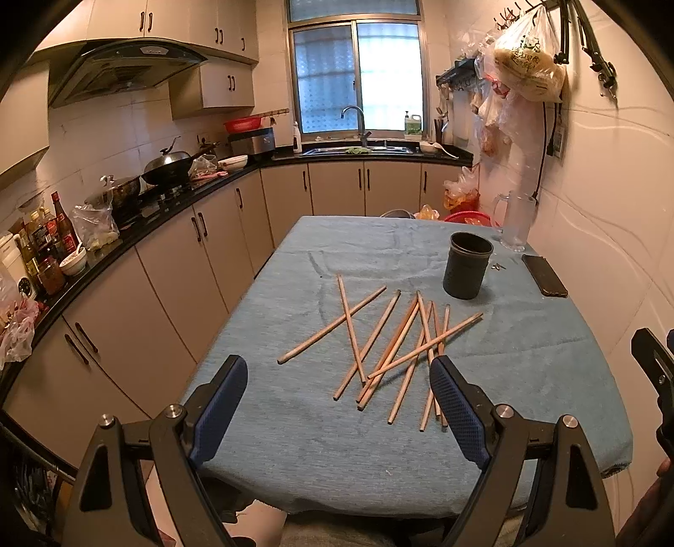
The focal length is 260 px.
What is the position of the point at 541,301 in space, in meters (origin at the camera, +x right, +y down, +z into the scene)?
(0.414, 0.026, 0.403)

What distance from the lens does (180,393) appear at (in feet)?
3.180

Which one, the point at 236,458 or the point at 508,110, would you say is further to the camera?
the point at 508,110

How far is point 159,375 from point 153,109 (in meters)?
1.567

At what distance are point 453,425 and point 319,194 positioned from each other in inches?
67.17

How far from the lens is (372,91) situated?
1.661 meters

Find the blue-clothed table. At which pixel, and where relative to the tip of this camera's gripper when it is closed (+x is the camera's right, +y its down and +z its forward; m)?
[527, 379], offset (0.270, 0.093, 0.147)

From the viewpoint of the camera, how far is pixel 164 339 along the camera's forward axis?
893 millimetres

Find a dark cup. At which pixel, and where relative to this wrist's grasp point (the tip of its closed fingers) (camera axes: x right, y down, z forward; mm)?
[466, 266], offset (215, -72, 258)

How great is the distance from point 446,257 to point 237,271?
1.262 meters

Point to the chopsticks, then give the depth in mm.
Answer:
(392, 349), 343 mm

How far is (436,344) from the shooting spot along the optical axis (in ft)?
1.131

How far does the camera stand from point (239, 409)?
10.91 inches

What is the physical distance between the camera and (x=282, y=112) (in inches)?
69.38

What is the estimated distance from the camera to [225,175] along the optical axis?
128.1cm

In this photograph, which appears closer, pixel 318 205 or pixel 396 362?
pixel 396 362

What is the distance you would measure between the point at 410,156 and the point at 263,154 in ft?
3.197

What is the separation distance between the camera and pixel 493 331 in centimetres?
35.8

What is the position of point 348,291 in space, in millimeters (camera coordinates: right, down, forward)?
(20, 4, 461)

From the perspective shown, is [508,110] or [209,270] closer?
[508,110]
